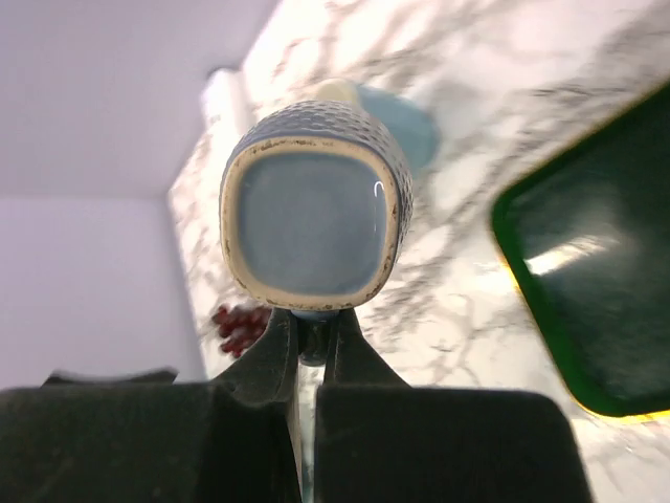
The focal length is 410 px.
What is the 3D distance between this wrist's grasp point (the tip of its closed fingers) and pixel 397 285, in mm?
304

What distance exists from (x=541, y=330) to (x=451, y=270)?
0.102 metres

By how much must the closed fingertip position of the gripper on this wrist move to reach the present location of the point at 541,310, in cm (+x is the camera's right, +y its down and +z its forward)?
(16.4, 2.4, 16.7)

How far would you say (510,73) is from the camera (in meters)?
0.333

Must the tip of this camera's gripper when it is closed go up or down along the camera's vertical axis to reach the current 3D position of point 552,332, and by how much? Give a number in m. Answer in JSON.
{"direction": "down", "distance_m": 0.040}

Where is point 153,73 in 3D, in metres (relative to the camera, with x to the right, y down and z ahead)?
(-0.293, -0.285, 0.647)

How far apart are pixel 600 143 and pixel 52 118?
2.536 ft

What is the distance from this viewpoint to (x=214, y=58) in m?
0.652

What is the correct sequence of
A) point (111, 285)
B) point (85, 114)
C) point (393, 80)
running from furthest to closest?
point (111, 285), point (85, 114), point (393, 80)

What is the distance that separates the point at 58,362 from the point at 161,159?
445 mm

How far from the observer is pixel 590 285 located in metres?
0.294

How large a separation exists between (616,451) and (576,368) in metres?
0.063

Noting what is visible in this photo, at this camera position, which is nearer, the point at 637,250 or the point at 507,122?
the point at 637,250

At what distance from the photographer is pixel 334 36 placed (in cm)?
49.4

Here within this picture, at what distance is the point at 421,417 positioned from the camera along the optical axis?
0.106 ft

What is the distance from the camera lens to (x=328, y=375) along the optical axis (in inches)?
3.29

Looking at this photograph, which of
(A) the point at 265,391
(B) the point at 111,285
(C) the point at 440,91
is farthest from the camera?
(B) the point at 111,285

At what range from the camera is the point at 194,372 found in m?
0.901

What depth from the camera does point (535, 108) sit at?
319mm

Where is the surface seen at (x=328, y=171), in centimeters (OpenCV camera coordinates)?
(-0.2, -1.8, 9.0)

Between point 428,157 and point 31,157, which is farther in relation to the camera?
point 31,157

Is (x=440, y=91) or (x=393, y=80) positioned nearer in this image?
(x=440, y=91)

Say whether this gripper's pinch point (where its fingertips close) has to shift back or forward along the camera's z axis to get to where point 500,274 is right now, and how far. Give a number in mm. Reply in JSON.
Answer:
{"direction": "forward", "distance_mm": 202}

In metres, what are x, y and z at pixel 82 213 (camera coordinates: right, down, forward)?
(-0.564, -0.089, 0.898)

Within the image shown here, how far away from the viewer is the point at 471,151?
0.364 meters

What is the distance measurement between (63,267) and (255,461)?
957mm

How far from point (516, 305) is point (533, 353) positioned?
0.041 m
